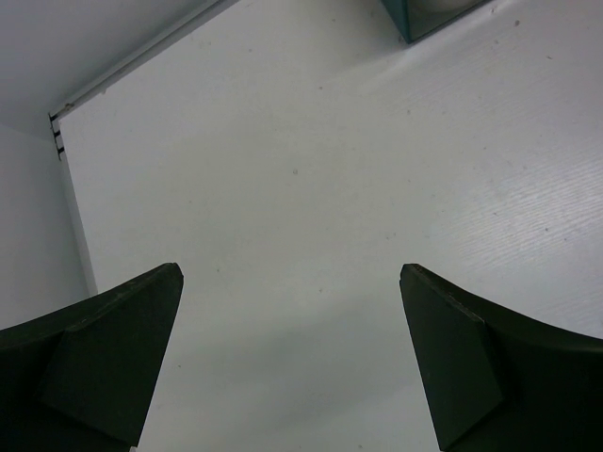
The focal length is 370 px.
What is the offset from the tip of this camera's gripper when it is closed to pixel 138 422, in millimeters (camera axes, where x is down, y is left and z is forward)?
(45, 46, -39)

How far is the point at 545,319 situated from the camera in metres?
0.306

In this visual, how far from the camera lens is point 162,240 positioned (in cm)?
44.8

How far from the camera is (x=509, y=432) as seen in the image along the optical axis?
7.2cm

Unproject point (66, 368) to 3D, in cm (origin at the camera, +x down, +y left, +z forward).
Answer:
(3.1, 5.2, 7.8)

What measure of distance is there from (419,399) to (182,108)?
1.411 feet

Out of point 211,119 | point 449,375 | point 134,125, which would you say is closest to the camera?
point 449,375

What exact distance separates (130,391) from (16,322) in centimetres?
49.1

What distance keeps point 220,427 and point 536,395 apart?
40.3 cm

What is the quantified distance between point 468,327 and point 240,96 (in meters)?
0.414

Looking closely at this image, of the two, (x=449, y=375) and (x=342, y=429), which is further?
(x=342, y=429)

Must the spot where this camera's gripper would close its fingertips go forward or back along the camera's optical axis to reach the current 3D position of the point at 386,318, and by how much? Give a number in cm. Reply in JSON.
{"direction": "forward", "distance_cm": 20.1}

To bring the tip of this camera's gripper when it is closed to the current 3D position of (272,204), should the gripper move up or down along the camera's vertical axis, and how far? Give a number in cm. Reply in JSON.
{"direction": "up", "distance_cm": 4.1}

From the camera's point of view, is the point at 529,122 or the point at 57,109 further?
the point at 57,109

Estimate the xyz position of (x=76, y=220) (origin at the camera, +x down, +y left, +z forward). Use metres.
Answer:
(-0.007, 0.325, 0.511)

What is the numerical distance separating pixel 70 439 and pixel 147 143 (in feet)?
1.488

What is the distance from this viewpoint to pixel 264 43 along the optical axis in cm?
43.9

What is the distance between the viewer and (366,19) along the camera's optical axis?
39.9 cm

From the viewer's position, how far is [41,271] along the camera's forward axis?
20.63 inches

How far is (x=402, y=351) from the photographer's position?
34.1cm

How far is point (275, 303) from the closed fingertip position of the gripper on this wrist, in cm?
25.1

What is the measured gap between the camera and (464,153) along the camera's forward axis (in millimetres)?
347

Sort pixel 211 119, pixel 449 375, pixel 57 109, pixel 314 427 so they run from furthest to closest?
pixel 57 109, pixel 211 119, pixel 314 427, pixel 449 375

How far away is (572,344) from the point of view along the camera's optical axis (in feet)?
0.205

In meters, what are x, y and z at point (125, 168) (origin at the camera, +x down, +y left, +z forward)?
(-0.078, 0.240, 0.483)

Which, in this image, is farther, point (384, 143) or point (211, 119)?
point (211, 119)

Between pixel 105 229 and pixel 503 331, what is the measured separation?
20.04 inches
